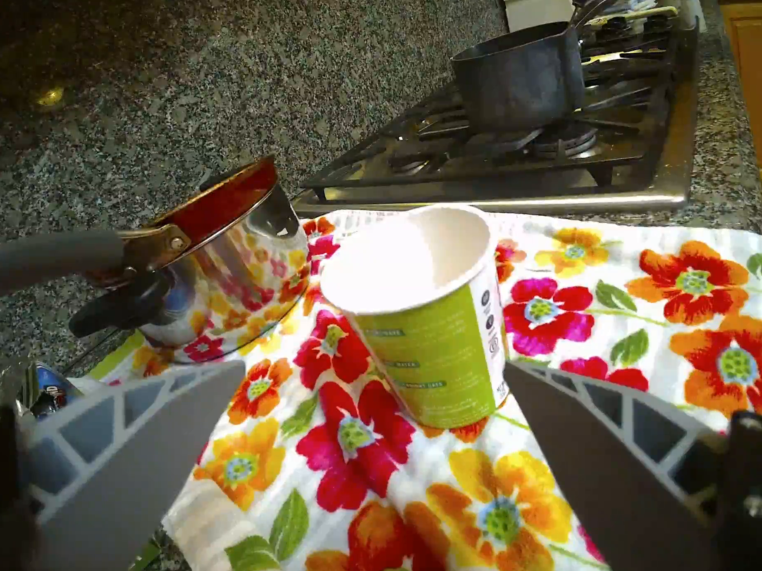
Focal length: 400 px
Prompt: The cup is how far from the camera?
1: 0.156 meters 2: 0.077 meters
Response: 1

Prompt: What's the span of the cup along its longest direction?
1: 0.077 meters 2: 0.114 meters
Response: 2

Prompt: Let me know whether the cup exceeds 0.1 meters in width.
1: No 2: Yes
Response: 1

